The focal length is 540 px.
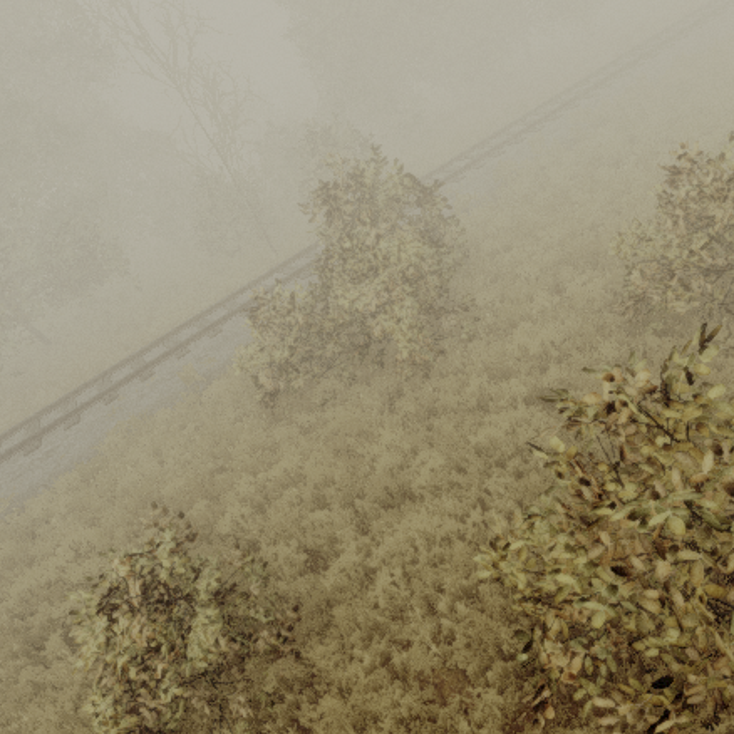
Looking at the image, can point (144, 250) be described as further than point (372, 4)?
Yes

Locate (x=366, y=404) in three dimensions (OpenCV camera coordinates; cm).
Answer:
(4, 73, 985)

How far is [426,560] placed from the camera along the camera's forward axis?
250 inches

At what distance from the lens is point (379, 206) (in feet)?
40.8

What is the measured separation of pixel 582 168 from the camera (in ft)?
48.2

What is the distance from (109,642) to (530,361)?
6799 mm

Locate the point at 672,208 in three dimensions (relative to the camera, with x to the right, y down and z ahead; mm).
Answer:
(4136, -2114, 6973)

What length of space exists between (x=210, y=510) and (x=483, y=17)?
97.5 feet

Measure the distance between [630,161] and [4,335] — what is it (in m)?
20.1

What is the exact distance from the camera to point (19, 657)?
8449 millimetres

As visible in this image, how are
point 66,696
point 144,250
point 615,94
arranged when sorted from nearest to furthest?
point 66,696
point 615,94
point 144,250

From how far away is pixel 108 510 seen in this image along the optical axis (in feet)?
34.9

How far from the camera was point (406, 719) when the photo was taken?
5.10m

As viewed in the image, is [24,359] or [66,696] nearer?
[66,696]

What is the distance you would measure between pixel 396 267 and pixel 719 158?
518cm

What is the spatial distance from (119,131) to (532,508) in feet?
110

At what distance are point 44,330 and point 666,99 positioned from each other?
88.1ft

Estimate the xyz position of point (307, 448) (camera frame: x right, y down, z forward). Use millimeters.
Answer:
(-965, 1428, 9259)

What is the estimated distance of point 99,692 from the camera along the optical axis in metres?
5.51

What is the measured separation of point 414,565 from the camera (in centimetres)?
659

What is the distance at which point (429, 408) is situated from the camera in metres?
9.10

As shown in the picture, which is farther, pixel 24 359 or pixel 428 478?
pixel 24 359

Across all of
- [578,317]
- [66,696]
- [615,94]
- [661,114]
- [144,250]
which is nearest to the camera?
[66,696]
